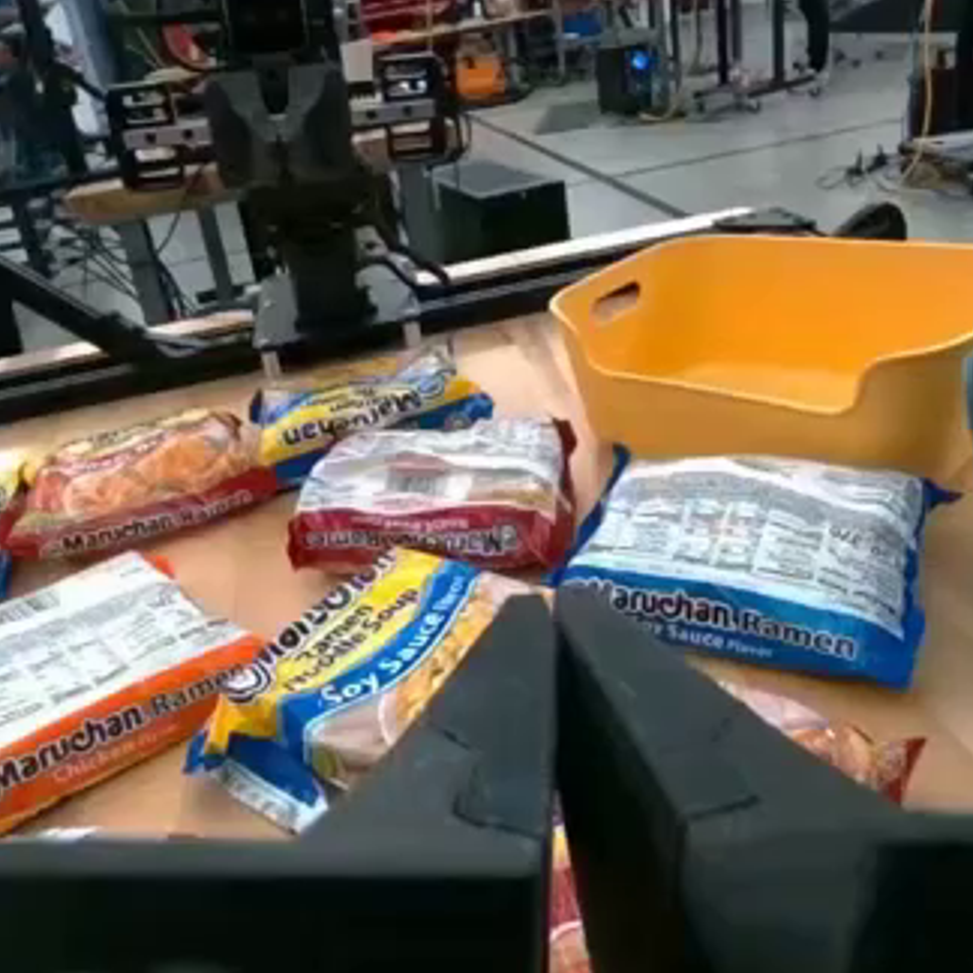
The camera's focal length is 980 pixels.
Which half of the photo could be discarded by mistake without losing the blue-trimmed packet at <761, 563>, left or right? left
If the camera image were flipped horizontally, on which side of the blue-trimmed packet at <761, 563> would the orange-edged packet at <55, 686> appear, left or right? right
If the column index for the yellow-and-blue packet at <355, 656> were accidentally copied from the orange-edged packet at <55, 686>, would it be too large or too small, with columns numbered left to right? too small
